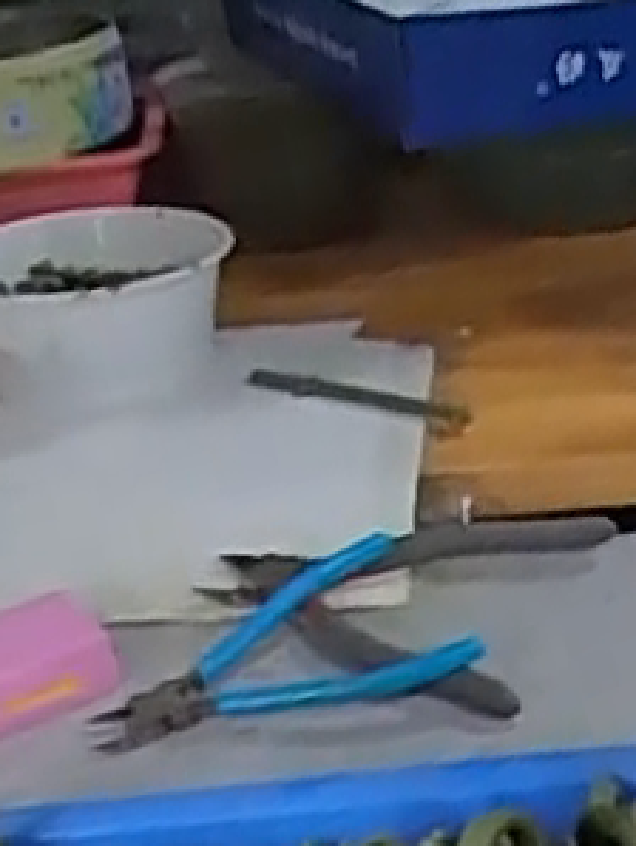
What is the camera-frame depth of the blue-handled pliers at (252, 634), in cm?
68.4
